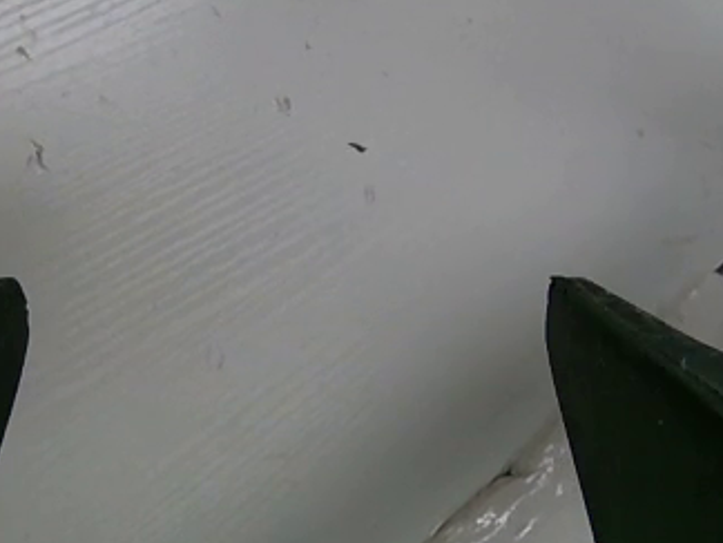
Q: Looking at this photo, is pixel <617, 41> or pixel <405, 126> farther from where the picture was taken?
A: pixel <617, 41>
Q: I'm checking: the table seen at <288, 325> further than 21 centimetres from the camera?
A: Yes.
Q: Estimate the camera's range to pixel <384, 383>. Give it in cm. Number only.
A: 31.9
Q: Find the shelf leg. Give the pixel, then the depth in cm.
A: No shelf leg in view.
